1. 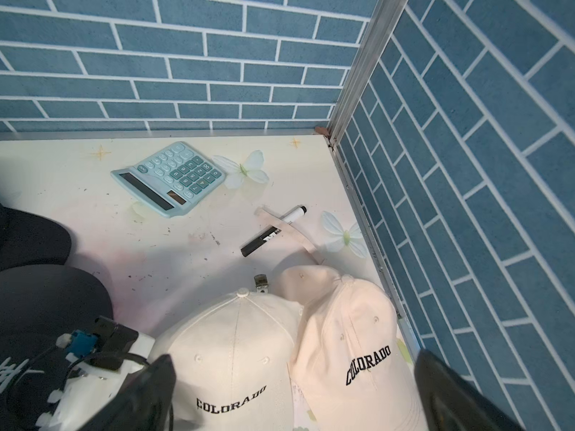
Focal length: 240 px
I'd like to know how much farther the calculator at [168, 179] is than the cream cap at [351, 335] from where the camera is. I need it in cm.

10.6 cm

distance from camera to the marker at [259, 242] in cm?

43.2 cm

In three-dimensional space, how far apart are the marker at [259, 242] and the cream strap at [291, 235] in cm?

6.6 cm

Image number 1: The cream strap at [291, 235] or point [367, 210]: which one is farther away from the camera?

point [367, 210]

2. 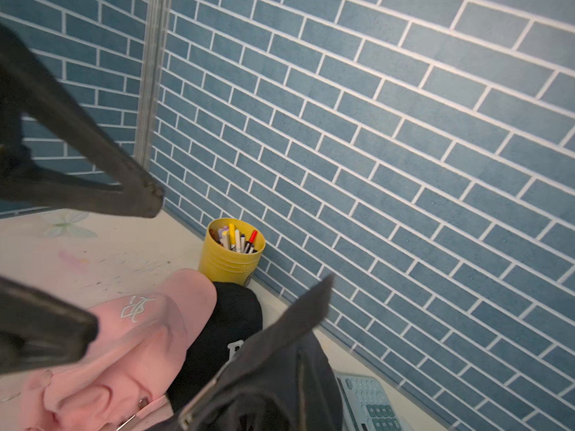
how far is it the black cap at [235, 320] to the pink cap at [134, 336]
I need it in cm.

14.8 cm

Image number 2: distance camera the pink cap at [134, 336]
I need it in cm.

28.6 cm

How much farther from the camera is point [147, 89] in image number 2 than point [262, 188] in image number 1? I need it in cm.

18.8 cm

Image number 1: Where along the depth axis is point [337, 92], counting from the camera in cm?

56.1 cm

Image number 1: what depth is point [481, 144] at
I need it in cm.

32.7 cm

